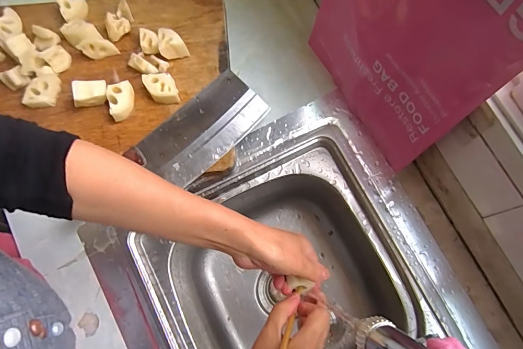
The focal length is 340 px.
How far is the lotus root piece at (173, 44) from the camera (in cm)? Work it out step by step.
Endpoints: (168, 28), (168, 61)
True size ≈ 5.0 cm
Apparent size = 61 − 28 = 33 px
Depth = focal length × true size ÷ apparent size = 340 × 5.0 ÷ 33 = 51.5 cm
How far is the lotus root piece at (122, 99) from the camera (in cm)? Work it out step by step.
Endpoints: (120, 81), (120, 122)
True size ≈ 5.9 cm
Apparent size = 122 − 81 = 41 px
Depth = focal length × true size ÷ apparent size = 340 × 5.9 ÷ 41 = 48.9 cm
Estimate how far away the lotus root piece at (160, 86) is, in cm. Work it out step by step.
Endpoints: (141, 75), (180, 101)
True size ≈ 6.8 cm
Apparent size = √((180 − 141)² + (101 − 75)²) = 47 px
Depth = focal length × true size ÷ apparent size = 340 × 6.8 ÷ 47 = 49.2 cm
